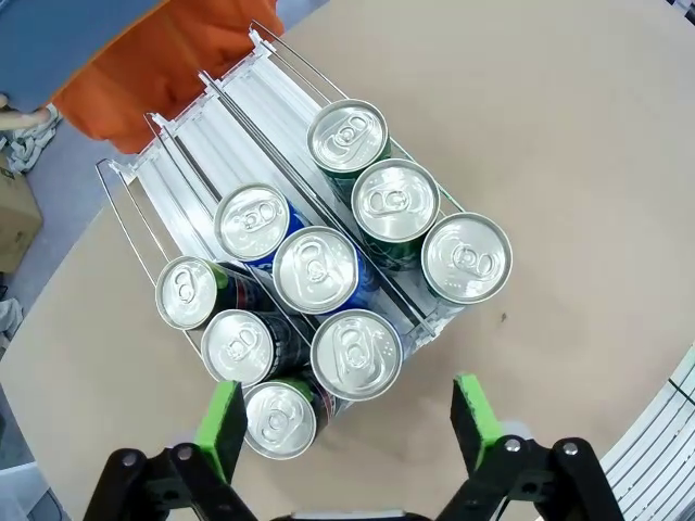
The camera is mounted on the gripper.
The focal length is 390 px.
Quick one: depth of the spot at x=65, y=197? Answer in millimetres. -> Its depth is about 1550 mm.
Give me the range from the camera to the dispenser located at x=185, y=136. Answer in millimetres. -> Approximately 415 mm.
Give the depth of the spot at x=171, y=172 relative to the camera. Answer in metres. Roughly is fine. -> It's roughly 0.41 m from the lens.
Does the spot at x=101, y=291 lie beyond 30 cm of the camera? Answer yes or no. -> yes
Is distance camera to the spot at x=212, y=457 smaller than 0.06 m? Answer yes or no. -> no
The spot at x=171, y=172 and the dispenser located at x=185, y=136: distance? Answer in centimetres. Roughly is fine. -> They're about 5 cm apart.
